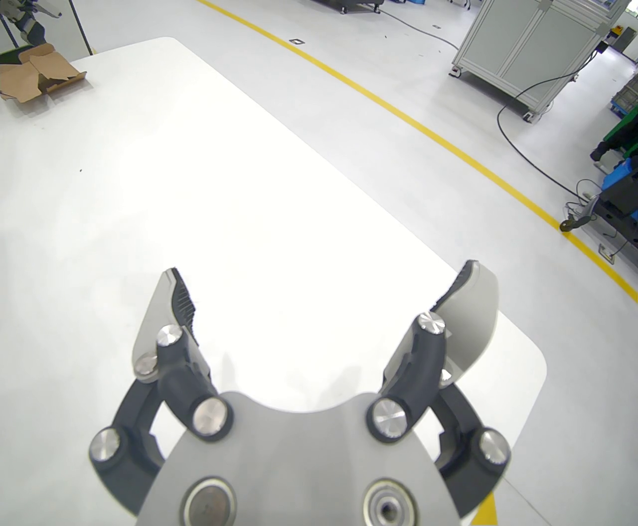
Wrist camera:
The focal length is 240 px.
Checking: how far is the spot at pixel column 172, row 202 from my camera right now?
about 1 foot
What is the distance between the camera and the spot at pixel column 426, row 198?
about 4 feet
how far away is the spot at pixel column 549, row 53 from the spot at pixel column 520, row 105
about 2 feet
